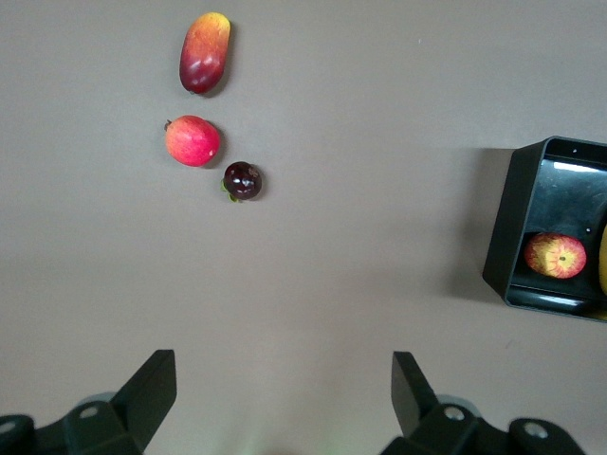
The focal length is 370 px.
From the viewpoint of this photo, pixel (340, 290) is 63.5 centimetres away.
Pixel (508, 223) is at a depth of 55.2 centimetres.
The estimated depth of pixel (197, 161) from the camera is 56.8 centimetres.
The segment joining pixel (340, 290) and pixel (508, 223) has a length of 28.4 centimetres.
The estimated depth of pixel (482, 348) from the camera is 63.8 centimetres.
